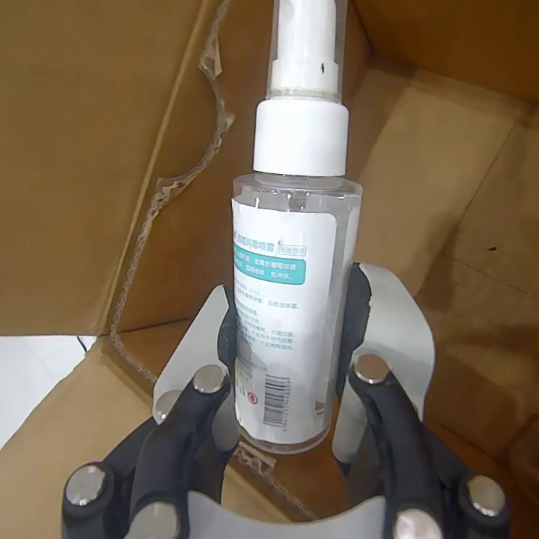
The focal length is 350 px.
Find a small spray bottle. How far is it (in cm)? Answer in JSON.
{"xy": [295, 211], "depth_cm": 8.8}
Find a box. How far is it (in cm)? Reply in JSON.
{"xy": [73, 152], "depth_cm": 12.9}
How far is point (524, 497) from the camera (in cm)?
20.3
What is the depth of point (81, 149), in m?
0.131
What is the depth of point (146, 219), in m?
0.165
